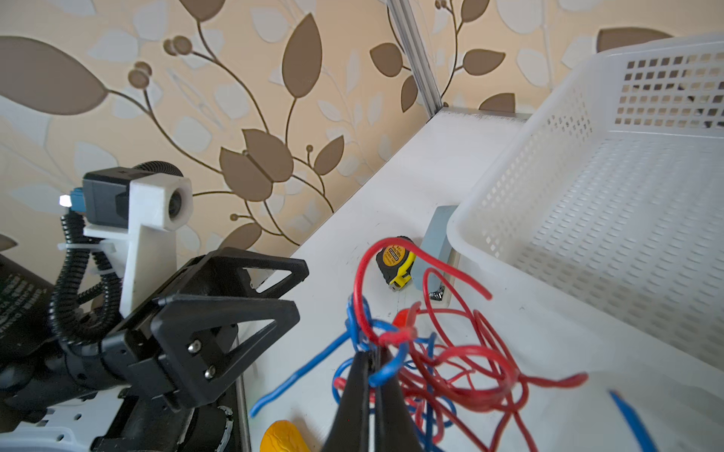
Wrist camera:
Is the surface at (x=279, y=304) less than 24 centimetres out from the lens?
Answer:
Yes
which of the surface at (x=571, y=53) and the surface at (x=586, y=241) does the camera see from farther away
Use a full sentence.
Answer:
Of the surface at (x=571, y=53) and the surface at (x=586, y=241), the camera is farther from the surface at (x=571, y=53).
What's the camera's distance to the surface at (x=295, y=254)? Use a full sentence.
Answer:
The camera is separated from the surface at (x=295, y=254) by 60.9 centimetres.
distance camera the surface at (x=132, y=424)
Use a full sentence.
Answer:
The distance from the camera to the surface at (x=132, y=424) is 29.7 centimetres.
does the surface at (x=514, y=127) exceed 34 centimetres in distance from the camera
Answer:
Yes
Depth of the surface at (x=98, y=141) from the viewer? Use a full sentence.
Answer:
The camera is separated from the surface at (x=98, y=141) by 43.4 centimetres.
